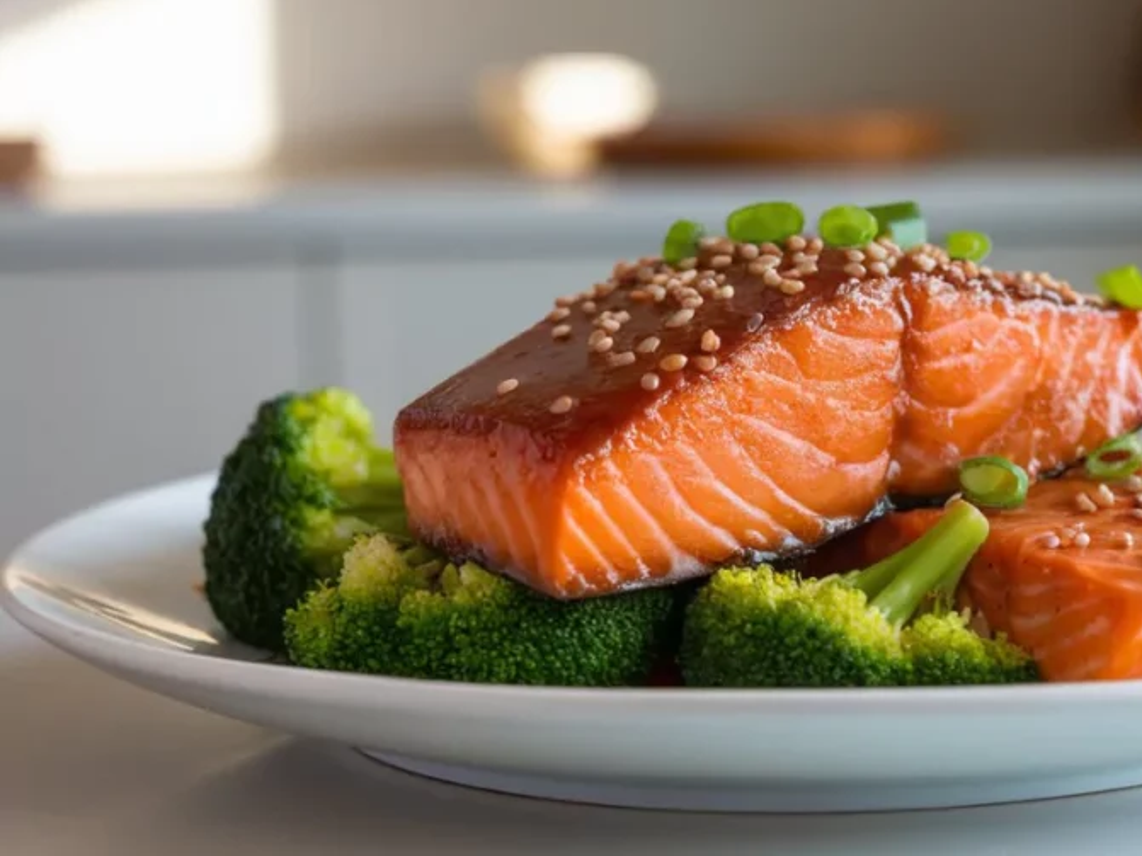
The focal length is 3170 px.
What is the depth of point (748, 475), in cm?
47.7
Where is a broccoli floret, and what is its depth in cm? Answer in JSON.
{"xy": [473, 625], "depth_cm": 45.7}
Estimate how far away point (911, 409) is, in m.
0.501
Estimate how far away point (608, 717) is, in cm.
40.4
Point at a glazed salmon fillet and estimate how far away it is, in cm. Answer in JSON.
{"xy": [765, 407], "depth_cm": 47.8}
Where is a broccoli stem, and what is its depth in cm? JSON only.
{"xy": [925, 564], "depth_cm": 46.6}
